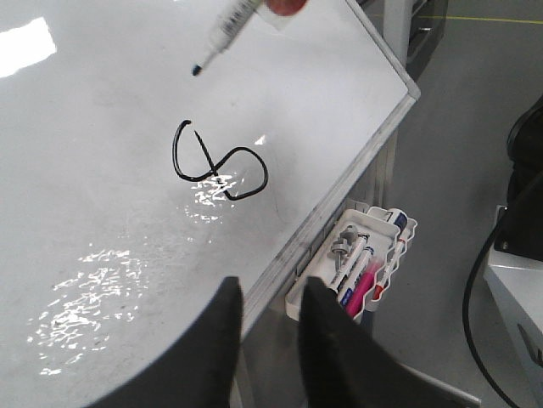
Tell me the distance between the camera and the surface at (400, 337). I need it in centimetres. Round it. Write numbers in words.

One hundred twenty-eight centimetres

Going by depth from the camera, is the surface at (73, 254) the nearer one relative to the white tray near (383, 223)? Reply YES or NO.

YES

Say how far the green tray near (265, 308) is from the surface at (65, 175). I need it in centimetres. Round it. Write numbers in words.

Green tray not visible

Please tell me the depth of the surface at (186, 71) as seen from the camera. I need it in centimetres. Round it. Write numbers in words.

Thirty-eight centimetres

